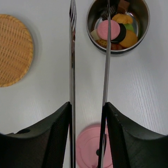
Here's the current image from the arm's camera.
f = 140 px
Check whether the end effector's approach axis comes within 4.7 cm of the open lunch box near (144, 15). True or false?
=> false
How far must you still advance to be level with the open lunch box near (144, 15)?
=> about 19.0 cm
